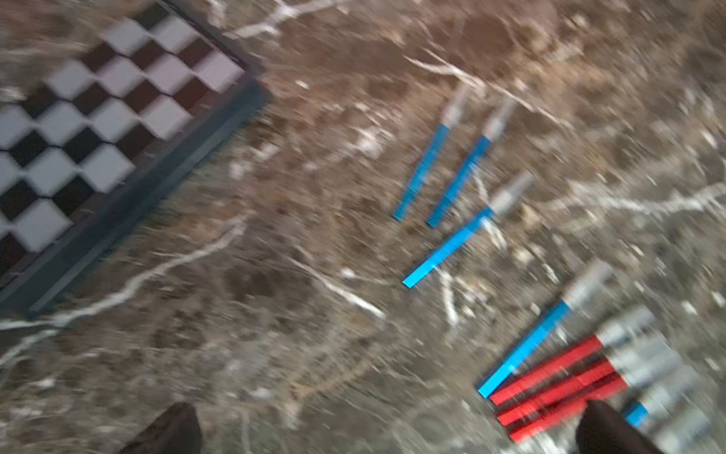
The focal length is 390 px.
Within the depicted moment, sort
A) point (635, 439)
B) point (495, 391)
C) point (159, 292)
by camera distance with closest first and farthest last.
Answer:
point (635, 439) < point (495, 391) < point (159, 292)

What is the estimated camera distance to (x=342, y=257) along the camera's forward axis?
321 millimetres

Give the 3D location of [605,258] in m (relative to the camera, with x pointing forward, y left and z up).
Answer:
(0.318, -0.204, -0.024)

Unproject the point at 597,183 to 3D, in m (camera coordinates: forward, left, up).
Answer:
(0.338, -0.211, 0.037)

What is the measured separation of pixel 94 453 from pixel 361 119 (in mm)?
304

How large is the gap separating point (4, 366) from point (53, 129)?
16.4cm

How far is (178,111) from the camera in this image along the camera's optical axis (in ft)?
1.040

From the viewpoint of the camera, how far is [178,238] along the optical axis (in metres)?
0.327

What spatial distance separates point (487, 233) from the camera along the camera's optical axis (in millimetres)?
326

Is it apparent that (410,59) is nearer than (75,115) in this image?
No

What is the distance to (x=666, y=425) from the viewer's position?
0.928 ft

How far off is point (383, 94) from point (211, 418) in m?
0.283

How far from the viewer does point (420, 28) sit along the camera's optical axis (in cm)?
38.8

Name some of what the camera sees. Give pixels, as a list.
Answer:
- clear cap (588, 282)

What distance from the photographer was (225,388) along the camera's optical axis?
295 millimetres

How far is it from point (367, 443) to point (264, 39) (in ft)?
1.130

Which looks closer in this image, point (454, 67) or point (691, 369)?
point (691, 369)

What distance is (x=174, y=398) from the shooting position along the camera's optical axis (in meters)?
0.294
